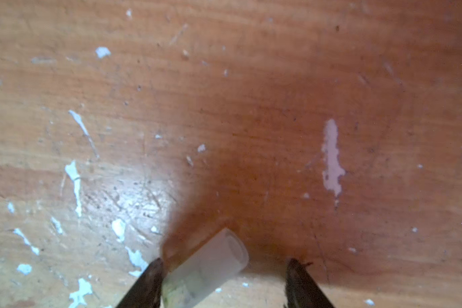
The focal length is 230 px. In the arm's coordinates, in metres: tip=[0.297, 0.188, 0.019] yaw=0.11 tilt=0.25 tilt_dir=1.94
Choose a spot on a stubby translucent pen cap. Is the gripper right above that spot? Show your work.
Stubby translucent pen cap: pixel (188, 278)
Going straight down, the gripper lands at: (221, 271)
Gap right in the image ≈ -0.013 m
Gap up in the image ≈ 0.000 m
Image right, in the arm's axes = (cos(yaw), sin(yaw)) = (cos(0.11), sin(0.11)) = (0.994, 0.110)
Image up, in the arm's axes = (-sin(yaw), cos(yaw)) = (-0.110, 0.994)
Move = gap right * image right + gap up * image up = -0.013 * (0.994, 0.110) + 0.000 * (-0.110, 0.994) = (-0.013, -0.001) m
New position = tip + move = (0.297, 0.188) + (-0.013, -0.001) = (0.284, 0.187) m
Length of the move = sqrt((-0.013)^2 + (-0.001)^2) = 0.013 m
Lined up (within 0.02 m)? 0.013 < 0.02, so yes
